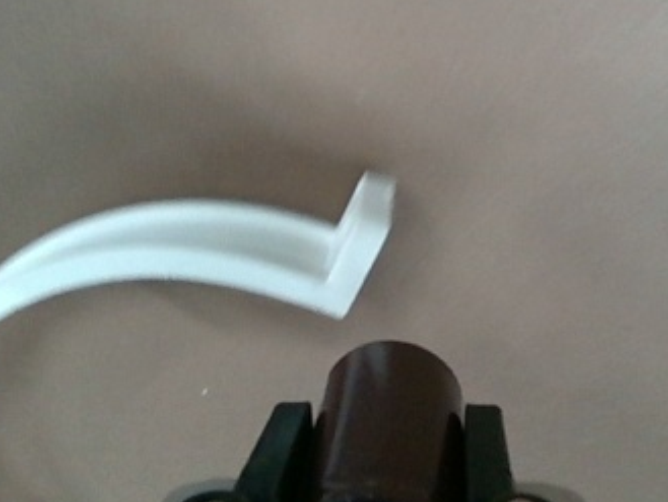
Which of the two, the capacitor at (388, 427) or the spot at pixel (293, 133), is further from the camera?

Of the capacitor at (388, 427) and the spot at pixel (293, 133), the more distant from the viewpoint is the spot at pixel (293, 133).

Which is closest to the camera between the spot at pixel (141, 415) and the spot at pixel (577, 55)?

Comparing the spot at pixel (141, 415) and the spot at pixel (577, 55), the smaller distance from the camera belongs to the spot at pixel (577, 55).

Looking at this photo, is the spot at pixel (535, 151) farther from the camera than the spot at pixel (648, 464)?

Nope.

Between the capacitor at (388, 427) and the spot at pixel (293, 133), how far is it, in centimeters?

The estimated distance from the capacitor at (388, 427) to the spot at pixel (293, 133) is 7.5 cm.

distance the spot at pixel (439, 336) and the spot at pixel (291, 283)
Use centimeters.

The direct distance between the spot at pixel (439, 336) and the spot at pixel (291, 283) works out to 4.7 cm.

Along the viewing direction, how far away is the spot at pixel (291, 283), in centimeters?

The camera's distance to the spot at pixel (291, 283) comes out to 17.7 cm.

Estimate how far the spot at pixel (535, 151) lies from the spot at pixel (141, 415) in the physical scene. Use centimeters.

Taking depth into account, the spot at pixel (141, 415) and the spot at pixel (535, 151) are 12.5 cm apart.

